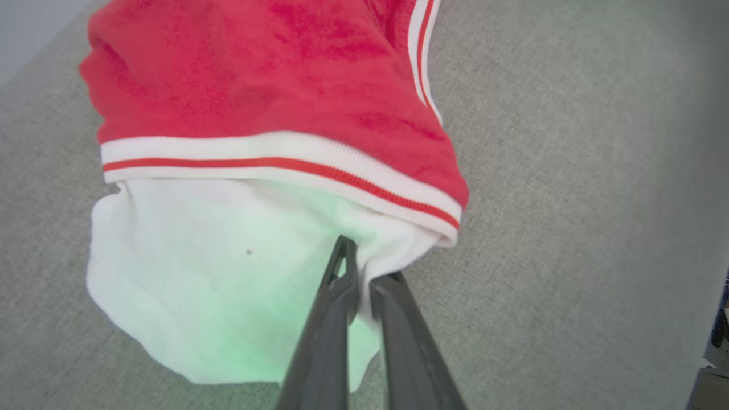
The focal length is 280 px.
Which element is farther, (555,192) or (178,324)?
(555,192)

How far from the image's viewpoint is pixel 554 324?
15.6 cm

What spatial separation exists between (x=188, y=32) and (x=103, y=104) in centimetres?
5.3

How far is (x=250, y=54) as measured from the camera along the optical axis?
0.12 meters

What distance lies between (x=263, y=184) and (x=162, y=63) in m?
0.08

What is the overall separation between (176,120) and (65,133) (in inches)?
4.45

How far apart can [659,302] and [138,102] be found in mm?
324

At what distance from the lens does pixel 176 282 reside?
0.408 ft

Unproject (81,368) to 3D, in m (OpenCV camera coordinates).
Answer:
(-0.144, 0.089, 0.135)

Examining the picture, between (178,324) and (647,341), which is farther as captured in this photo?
(647,341)

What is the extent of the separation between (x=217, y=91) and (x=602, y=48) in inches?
10.93

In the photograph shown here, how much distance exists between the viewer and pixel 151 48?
5.03 inches

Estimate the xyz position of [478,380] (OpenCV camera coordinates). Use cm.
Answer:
(6.2, 9.7, 14.4)

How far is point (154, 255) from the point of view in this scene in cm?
12.5

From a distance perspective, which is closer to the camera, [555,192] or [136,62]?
[136,62]

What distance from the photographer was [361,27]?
132 mm

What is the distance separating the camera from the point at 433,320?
0.485 feet

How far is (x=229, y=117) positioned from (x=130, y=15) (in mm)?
72

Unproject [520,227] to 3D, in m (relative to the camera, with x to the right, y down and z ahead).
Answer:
(0.095, 0.019, 0.166)

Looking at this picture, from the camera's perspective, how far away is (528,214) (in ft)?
0.55

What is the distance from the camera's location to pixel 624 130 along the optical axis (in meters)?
0.20
